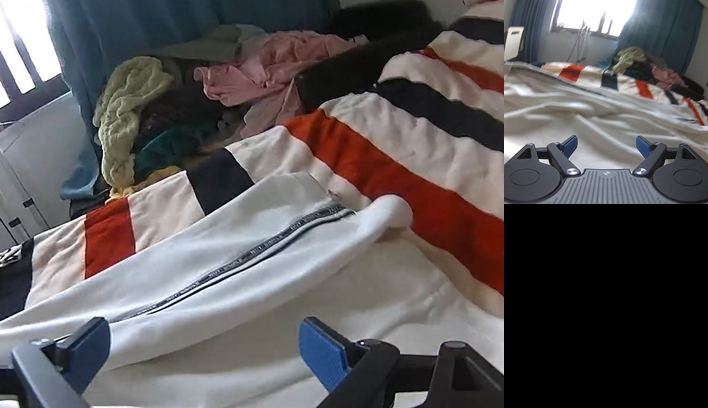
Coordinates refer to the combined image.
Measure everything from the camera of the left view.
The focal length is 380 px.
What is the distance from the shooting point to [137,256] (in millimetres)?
508

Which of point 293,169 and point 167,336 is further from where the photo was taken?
point 293,169

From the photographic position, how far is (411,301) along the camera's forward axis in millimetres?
326

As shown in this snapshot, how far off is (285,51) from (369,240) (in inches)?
46.84

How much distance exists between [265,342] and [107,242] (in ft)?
1.234

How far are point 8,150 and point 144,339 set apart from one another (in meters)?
1.584

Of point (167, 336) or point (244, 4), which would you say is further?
point (244, 4)

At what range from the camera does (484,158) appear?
0.492 meters

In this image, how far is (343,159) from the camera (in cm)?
60.7

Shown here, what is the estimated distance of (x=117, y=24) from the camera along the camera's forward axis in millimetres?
1491

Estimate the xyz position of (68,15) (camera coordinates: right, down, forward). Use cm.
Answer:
(-74.4, -82.0, 137.6)

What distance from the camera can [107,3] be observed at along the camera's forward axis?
1441mm

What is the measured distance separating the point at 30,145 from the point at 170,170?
0.789m

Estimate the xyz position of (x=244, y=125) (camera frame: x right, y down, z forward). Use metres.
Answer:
(-0.023, -0.273, 1.324)

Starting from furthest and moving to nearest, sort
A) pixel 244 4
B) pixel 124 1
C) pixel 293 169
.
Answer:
pixel 244 4
pixel 124 1
pixel 293 169

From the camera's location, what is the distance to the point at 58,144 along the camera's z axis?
1596mm

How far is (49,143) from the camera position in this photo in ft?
5.194

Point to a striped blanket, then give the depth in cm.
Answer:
(484, 128), 55.1 cm
